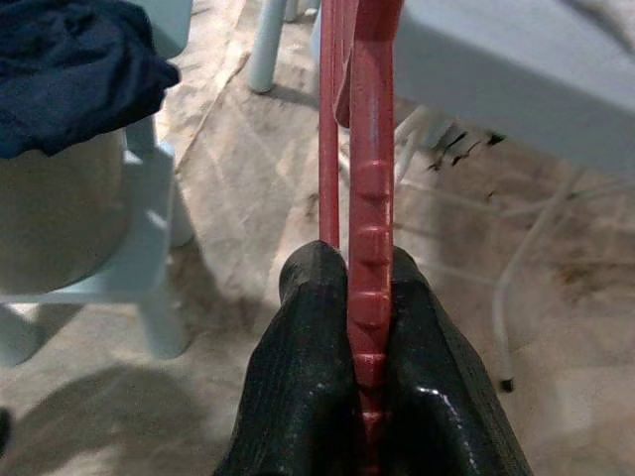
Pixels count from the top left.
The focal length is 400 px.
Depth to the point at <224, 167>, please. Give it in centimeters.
In camera coordinates, the point at <224, 167> has a depth of 99.3 centimeters.
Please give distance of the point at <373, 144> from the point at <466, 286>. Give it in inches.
Measured in 3D, the distance from the point at <373, 144> to the point at <466, 286> is 39.9 inches.
